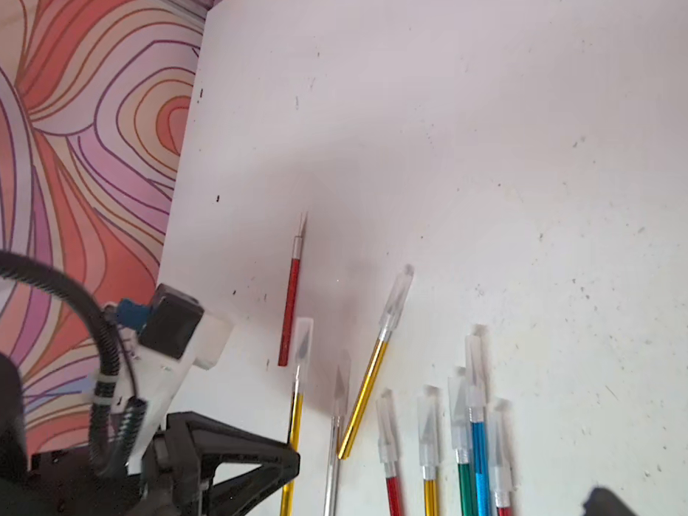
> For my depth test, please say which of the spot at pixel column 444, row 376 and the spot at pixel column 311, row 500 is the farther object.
the spot at pixel column 311, row 500
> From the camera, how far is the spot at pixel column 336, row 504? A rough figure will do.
393 mm
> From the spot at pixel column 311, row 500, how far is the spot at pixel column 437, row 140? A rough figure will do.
289 mm
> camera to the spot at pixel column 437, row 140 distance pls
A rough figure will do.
376 mm
